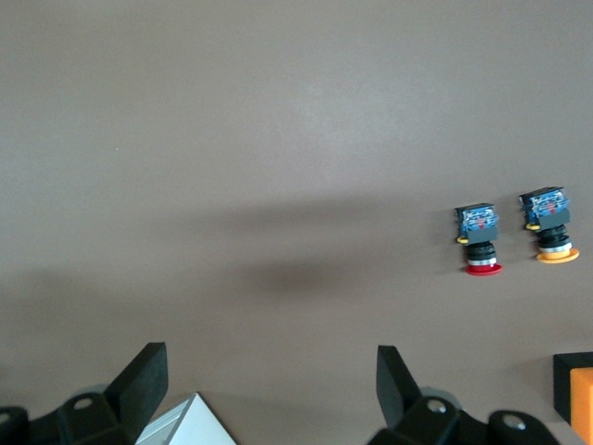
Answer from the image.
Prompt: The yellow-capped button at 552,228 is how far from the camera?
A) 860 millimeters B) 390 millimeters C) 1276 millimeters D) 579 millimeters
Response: B)

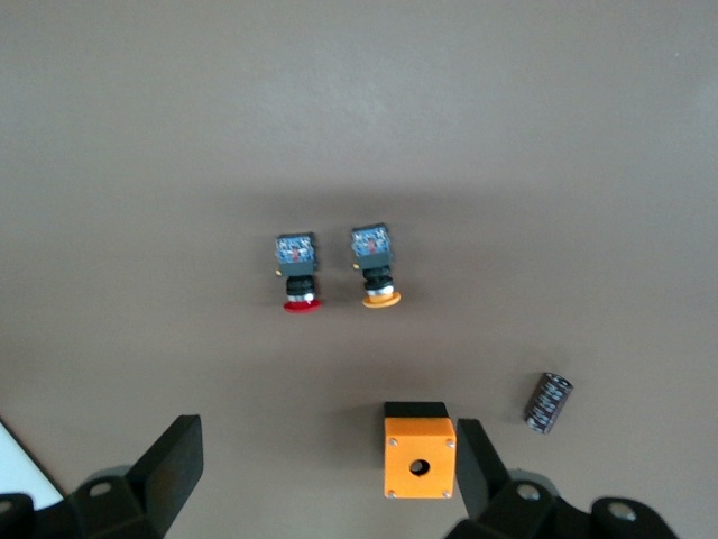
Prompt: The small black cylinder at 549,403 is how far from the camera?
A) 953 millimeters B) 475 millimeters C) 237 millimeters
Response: B)

